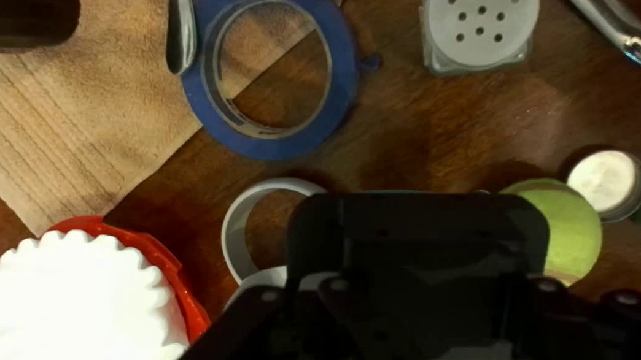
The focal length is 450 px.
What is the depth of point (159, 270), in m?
0.29
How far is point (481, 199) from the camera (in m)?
0.16
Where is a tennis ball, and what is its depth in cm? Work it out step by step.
Position in the image: (568, 211)
Edges: (536, 179), (587, 273)
Size in the image = √((587 − 536)² + (273 − 179)²) = 107 px
True size ≈ 5.5 cm
Depth = focal length × true size ÷ size in the image = 450 × 5.5 ÷ 107 = 23.1 cm
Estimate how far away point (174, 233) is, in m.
0.34
